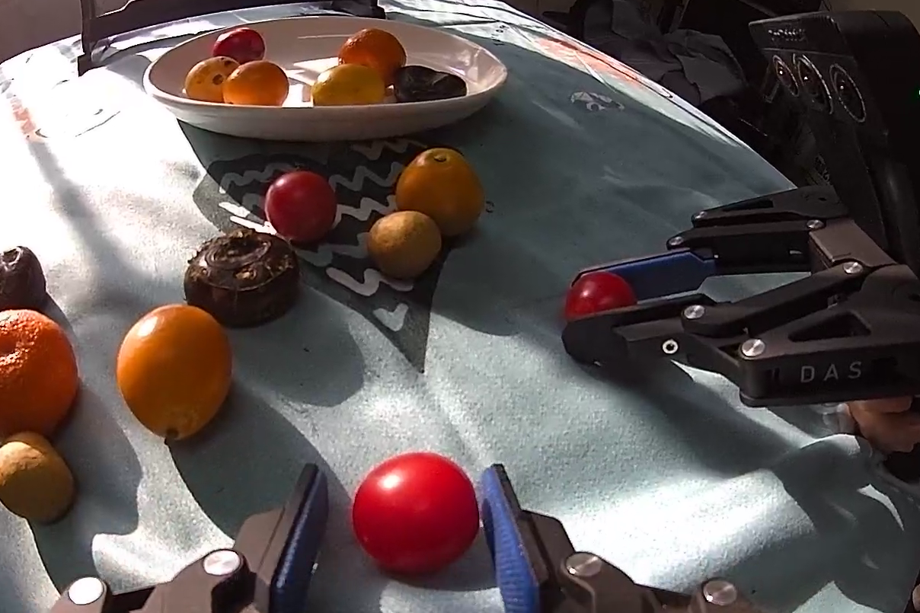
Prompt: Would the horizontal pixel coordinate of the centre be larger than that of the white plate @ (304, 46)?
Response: yes

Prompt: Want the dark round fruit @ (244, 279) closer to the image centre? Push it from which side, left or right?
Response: left

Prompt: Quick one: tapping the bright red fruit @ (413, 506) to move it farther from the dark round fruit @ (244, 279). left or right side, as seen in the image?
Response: left

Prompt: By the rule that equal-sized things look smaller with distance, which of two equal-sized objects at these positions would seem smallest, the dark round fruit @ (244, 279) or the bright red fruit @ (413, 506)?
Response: the dark round fruit

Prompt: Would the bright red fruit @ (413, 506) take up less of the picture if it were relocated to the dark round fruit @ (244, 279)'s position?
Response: yes

